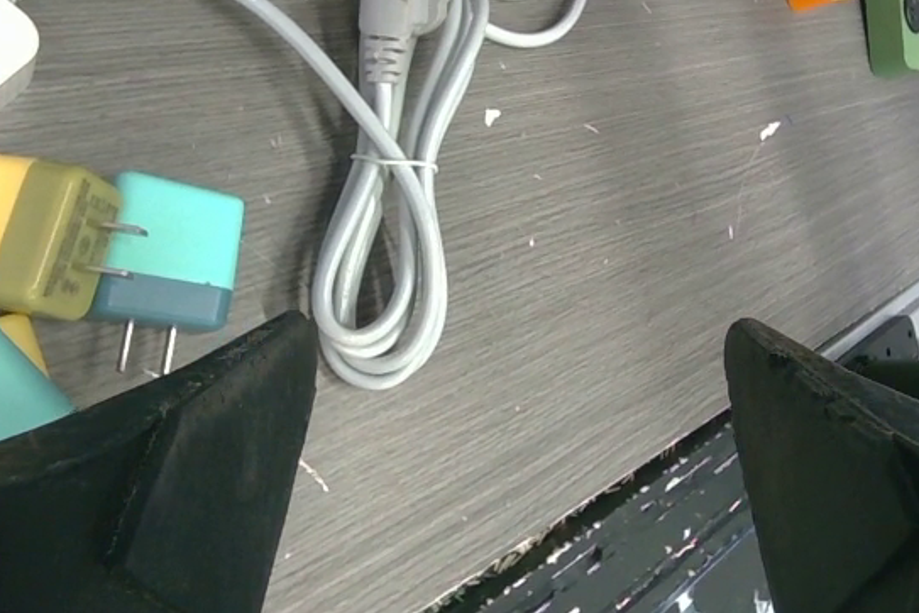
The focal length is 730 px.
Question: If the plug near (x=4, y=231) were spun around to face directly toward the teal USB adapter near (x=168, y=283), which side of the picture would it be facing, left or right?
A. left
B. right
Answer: B.

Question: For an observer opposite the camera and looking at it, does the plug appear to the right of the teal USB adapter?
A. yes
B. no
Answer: A.

